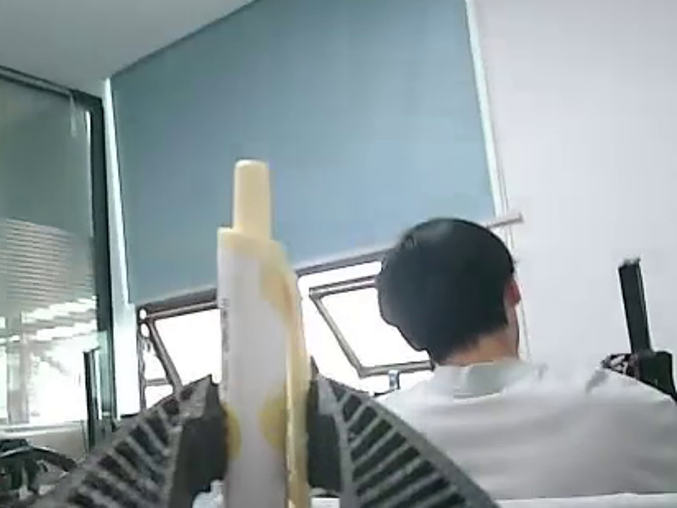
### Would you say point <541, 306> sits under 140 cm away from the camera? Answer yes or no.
no

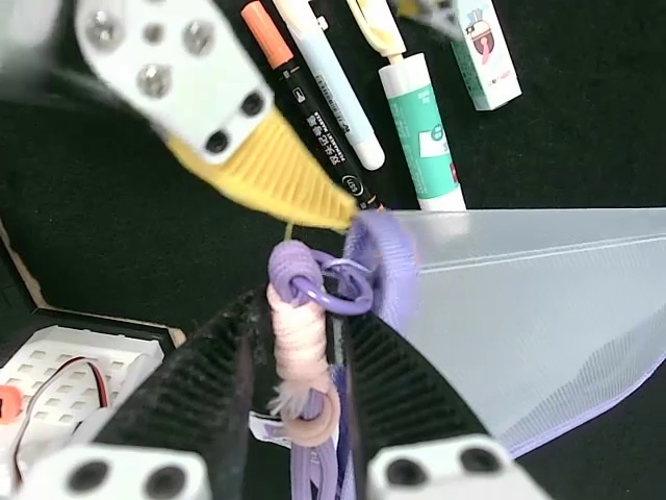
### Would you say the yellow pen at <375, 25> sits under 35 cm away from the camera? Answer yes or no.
yes

